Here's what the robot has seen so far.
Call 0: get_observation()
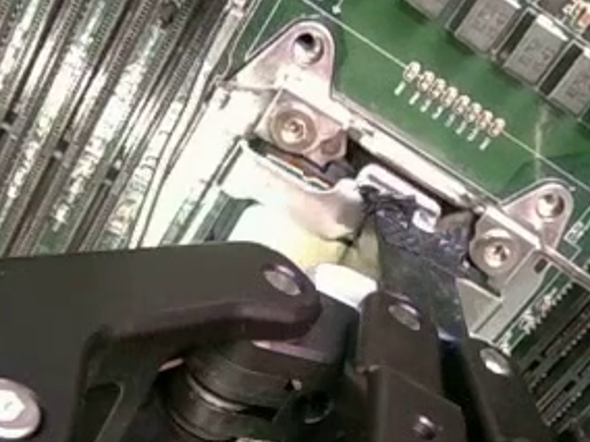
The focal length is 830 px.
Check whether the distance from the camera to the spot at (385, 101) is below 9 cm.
No
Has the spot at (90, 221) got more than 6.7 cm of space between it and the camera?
Yes
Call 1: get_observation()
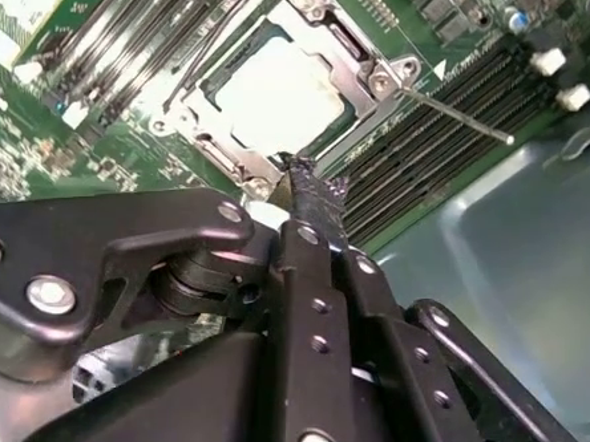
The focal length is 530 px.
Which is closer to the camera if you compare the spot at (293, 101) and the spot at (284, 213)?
spot at (284, 213)
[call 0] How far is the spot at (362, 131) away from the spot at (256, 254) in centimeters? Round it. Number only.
4
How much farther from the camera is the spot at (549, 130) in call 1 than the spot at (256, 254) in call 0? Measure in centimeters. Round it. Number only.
12
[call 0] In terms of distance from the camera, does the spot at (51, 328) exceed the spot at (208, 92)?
No
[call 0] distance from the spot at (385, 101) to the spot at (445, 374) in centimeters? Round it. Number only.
6
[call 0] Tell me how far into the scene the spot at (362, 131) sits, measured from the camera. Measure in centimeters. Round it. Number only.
15
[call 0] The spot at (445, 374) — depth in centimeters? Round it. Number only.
12
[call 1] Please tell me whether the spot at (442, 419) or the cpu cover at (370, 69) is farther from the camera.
cpu cover at (370, 69)
